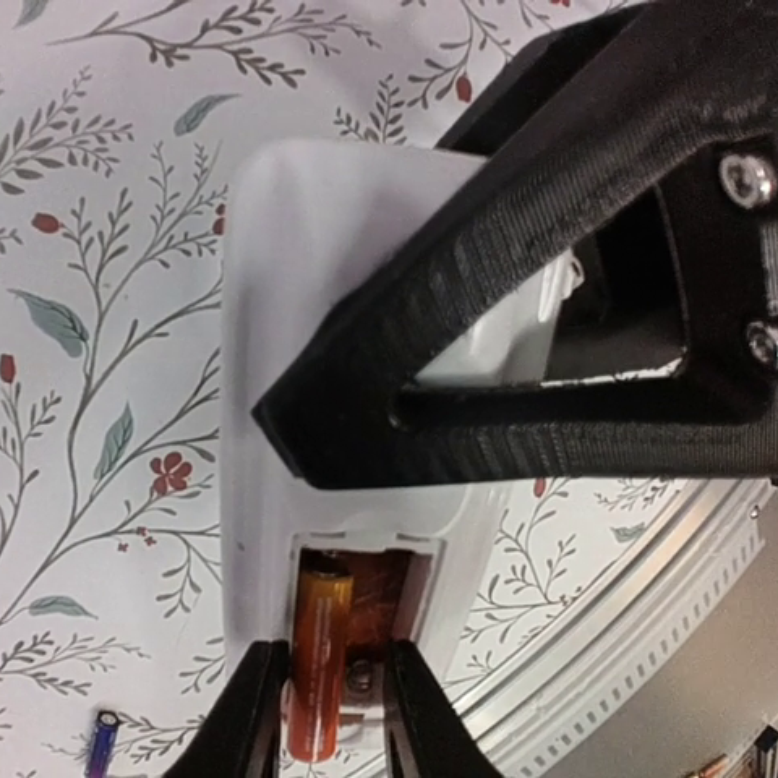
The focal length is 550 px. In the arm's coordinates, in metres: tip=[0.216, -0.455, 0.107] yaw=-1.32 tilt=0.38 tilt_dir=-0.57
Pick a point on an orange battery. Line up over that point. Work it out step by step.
Orange battery: at (326, 584)
Spot straight below the gripper: (332, 666)
Offset right in the picture ≈ -0.002 m
Offset up in the picture ≈ 0.020 m
Picture right, in the arm's axes = (cos(yaw), sin(yaw)) = (cos(-1.32), sin(-1.32)) = (0.248, -0.969)
Picture up, in the arm's axes = (-sin(yaw), cos(yaw)) = (0.969, 0.248)
Move = offset right × picture right + offset up × picture up = -0.002 × (0.248, -0.969) + 0.020 × (0.969, 0.248) = (0.019, 0.007) m
Goal = tip + move = (0.216, -0.455) + (0.019, 0.007) = (0.235, -0.448) m
Distance to move = √(0.019² + 0.007²) = 0.02025 m
Lined up to begin with (within 0.02 m)? 0.02025 ≥ 0.02, so no
